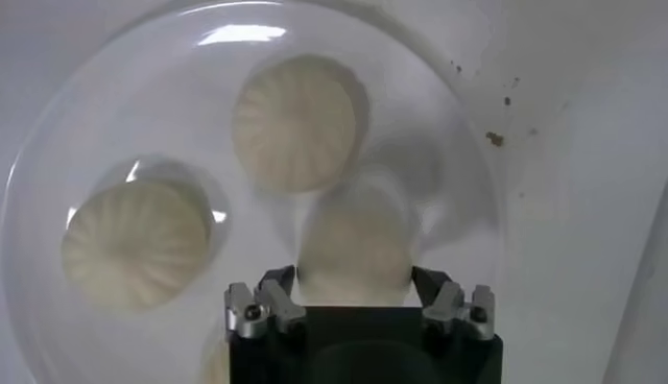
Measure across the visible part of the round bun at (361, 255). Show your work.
Real size ≈ 7.6 cm
Endpoints: (300, 254), (411, 257)
Size in pixels = √((411 − 300)² + (257 − 254)²) = 111 px
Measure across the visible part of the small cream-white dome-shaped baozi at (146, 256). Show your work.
Real size ≈ 7.9 cm
Endpoints: (90, 200), (180, 290)
Size in pixels = √((180 − 90)² + (290 − 200)²) = 127 px
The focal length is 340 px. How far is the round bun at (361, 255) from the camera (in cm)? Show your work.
Depth = focal length × real size / size in pixels = 340 × 7.6 / 111 = 23.3 cm
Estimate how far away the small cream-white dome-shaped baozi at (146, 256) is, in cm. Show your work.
Depth = focal length × real size / size in pixels = 340 × 7.9 / 127 = 21.1 cm
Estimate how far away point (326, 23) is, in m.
0.219
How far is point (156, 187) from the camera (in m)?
0.221
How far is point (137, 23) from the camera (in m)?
0.225
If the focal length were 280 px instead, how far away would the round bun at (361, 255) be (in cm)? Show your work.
Depth = focal length × real size / size in pixels = 280 × 7.6 / 111 = 19.2 cm
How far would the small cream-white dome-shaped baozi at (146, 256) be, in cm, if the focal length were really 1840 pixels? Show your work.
Depth = focal length × real size / size in pixels = 1840 × 7.9 / 127 = 114.5 cm
